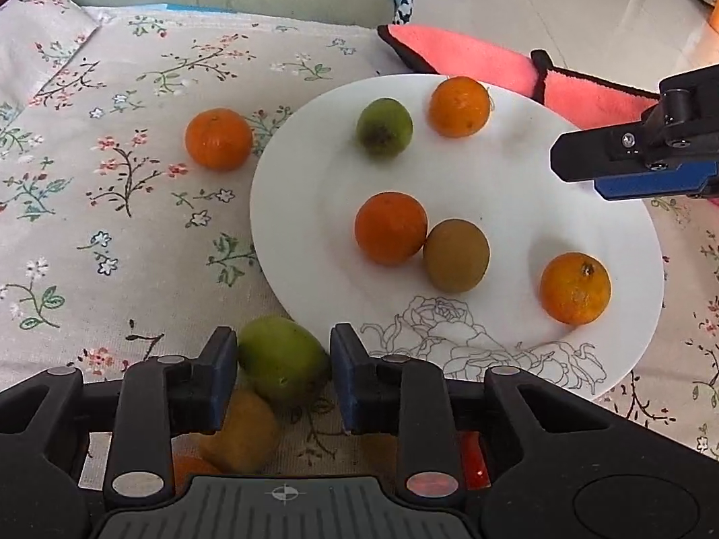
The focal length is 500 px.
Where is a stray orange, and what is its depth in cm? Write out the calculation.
Pixel: (392, 221)
Edge pixels: (390, 192), (390, 266)
Size in pixels = 266 - 192 = 74 px
Physical size ≈ 3.0 cm
Depth = focal length * physical size / size in pixels = 500 * 3.0 / 74 = 20.3 cm
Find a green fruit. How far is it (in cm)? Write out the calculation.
Pixel: (287, 367)
Edge pixels: (253, 388), (309, 332)
Size in pixels = sqrt((309 - 253)^2 + (388 - 332)^2) = 79 px
Physical size ≈ 2.4 cm
Depth = focal length * physical size / size in pixels = 500 * 2.4 / 79 = 15.2 cm
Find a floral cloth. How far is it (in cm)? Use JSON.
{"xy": [29, 218], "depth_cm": 21.9}
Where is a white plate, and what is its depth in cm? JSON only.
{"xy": [493, 179], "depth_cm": 24.4}
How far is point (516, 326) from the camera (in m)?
0.189
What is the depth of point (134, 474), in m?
0.063
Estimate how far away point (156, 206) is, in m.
0.228
